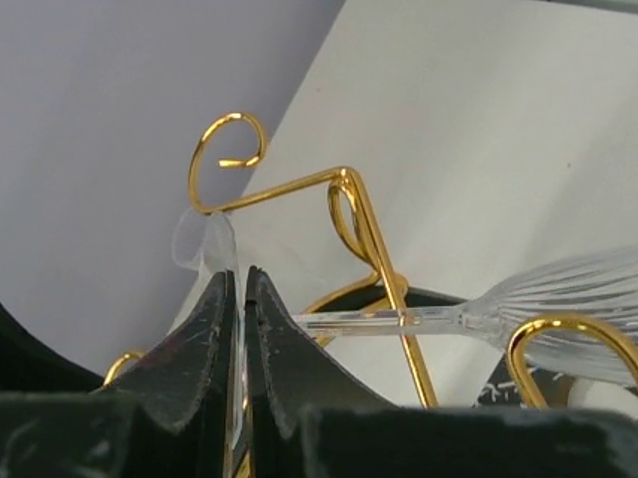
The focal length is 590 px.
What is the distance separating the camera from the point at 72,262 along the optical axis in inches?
31.84

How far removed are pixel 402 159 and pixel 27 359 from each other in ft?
1.29

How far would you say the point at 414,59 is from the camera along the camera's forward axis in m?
0.64

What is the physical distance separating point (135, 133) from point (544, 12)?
51.3 cm

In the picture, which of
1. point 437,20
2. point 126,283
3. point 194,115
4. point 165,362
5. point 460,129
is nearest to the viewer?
point 165,362

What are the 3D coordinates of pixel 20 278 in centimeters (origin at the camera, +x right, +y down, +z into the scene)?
(-41.6, 5.6, 78.2)

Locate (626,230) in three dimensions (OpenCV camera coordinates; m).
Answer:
(0.212, -0.006, 0.427)

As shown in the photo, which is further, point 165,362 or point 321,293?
point 321,293

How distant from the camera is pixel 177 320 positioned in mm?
876

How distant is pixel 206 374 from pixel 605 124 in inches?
17.90

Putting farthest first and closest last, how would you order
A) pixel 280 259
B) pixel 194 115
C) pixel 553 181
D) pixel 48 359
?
1. pixel 194 115
2. pixel 280 259
3. pixel 553 181
4. pixel 48 359

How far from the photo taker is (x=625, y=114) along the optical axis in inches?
17.73

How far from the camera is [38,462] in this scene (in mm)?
31

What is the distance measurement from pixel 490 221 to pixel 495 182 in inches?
1.37

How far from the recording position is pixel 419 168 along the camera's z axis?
1.931ft

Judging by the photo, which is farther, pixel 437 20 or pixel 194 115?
pixel 194 115

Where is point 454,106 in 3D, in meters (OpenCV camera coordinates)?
(0.130, -0.128, 0.574)

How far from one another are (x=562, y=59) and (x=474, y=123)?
3.53 inches

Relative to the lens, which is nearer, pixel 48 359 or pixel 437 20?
pixel 48 359

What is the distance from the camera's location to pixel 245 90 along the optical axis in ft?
2.69

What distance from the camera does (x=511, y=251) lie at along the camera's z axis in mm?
488

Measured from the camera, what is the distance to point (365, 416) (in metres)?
0.04

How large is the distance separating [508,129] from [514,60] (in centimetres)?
6.8
